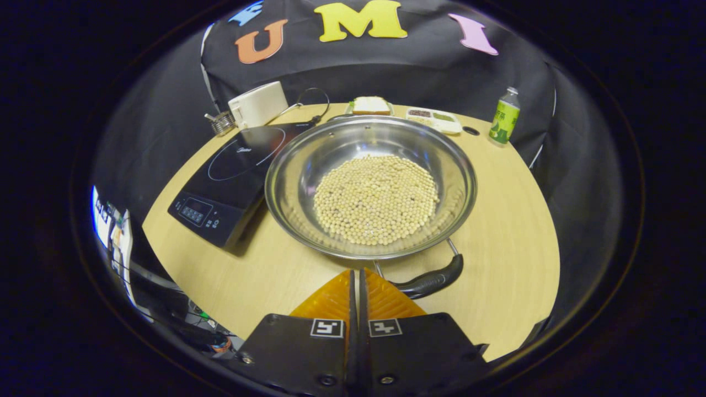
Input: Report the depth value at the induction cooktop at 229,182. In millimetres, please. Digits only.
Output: 254
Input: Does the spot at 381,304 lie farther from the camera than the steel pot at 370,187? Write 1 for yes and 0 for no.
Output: 0
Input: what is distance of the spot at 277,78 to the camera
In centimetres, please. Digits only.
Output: 57.6
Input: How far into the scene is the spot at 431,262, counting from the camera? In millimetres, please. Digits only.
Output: 202
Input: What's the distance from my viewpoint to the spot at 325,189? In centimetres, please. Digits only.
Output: 28.0
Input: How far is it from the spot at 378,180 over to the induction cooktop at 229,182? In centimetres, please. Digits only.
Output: 26.1
